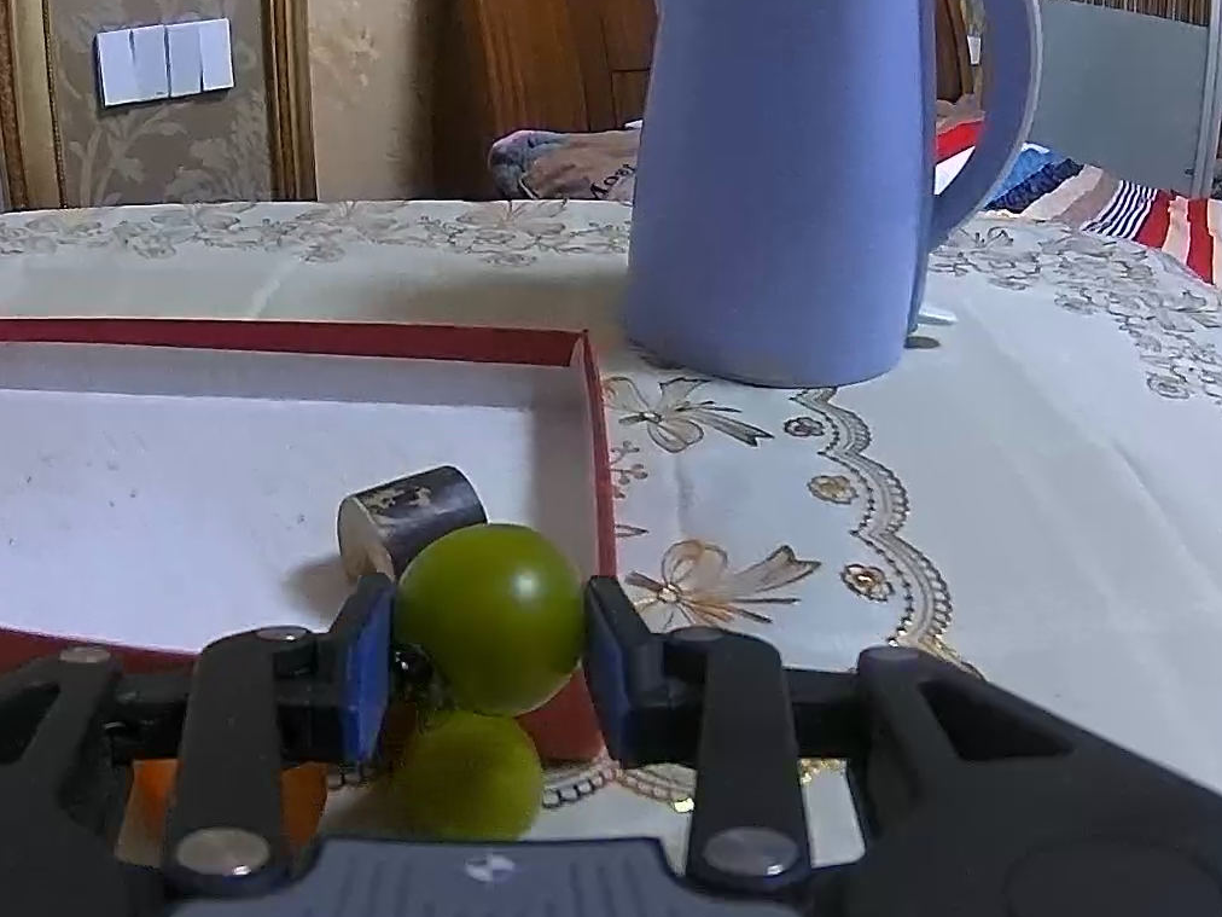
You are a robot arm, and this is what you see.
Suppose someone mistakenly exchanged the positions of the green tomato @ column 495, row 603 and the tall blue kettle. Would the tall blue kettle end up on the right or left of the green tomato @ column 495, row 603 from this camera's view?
left
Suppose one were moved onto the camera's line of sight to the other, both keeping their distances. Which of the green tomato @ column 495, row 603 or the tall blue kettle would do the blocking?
the green tomato
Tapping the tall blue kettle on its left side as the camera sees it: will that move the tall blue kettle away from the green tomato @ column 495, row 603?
yes
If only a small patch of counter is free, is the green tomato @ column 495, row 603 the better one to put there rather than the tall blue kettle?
yes
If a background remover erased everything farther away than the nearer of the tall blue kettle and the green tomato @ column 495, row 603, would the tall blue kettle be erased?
yes
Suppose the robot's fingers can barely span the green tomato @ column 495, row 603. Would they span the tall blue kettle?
no
